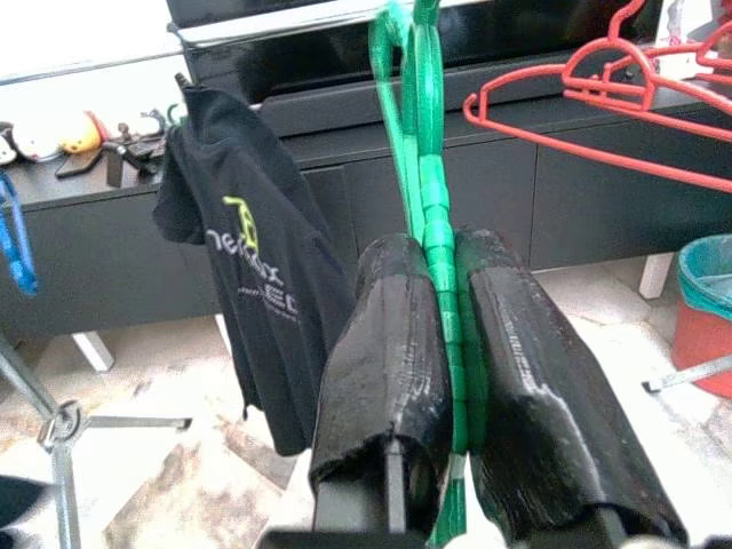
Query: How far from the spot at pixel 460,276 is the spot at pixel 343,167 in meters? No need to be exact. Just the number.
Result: 0.81
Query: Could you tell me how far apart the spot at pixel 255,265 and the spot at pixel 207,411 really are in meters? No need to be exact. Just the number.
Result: 0.73
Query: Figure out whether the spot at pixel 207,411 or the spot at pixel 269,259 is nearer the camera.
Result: spot at pixel 269,259
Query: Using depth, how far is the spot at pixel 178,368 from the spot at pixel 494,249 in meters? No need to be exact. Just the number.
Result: 1.32
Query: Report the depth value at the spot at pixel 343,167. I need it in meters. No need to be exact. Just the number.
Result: 0.86
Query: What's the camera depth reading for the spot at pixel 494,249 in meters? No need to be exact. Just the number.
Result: 0.08
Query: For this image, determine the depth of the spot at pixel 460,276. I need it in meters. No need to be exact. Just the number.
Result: 0.08
